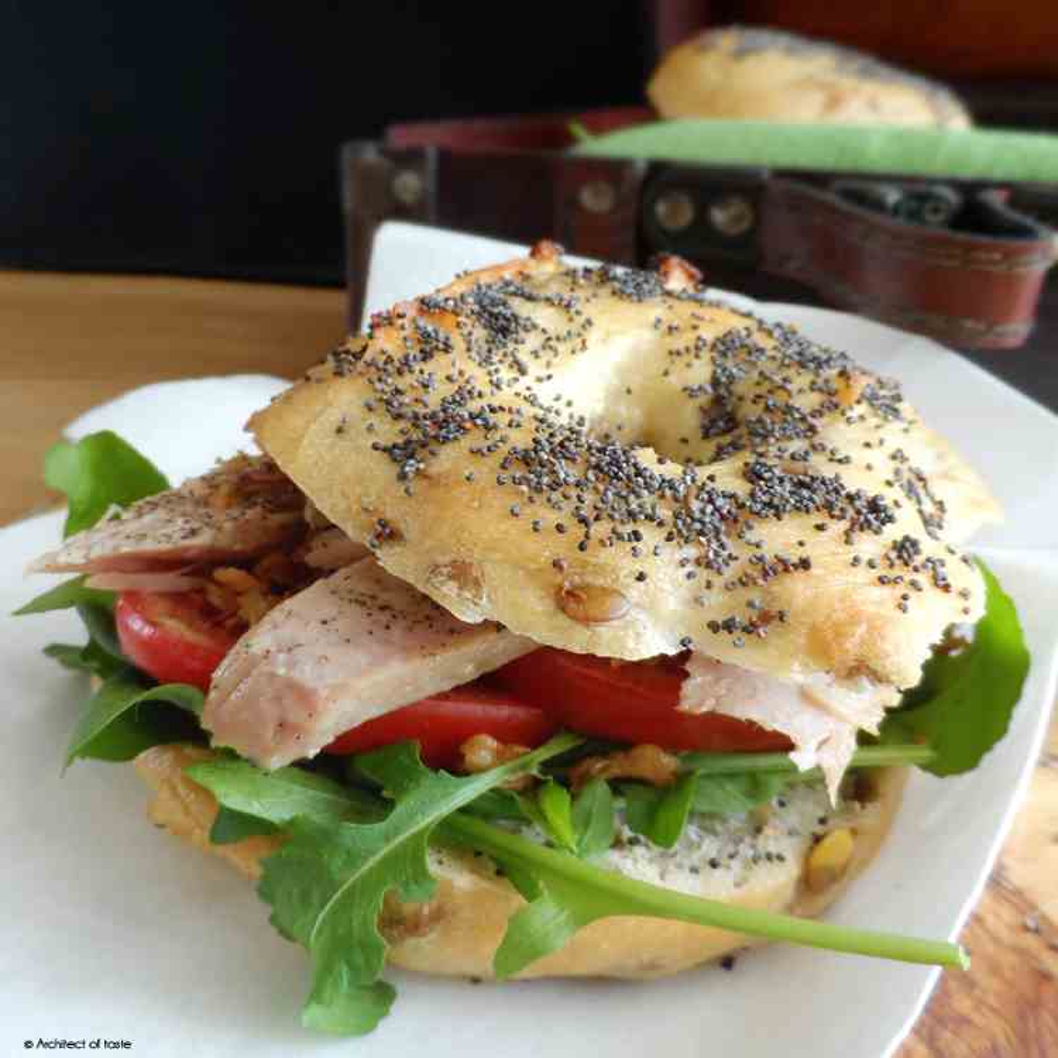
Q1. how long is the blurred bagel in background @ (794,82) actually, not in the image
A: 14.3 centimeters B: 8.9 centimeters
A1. B

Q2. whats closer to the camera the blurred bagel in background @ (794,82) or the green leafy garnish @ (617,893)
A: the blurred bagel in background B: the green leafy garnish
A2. B

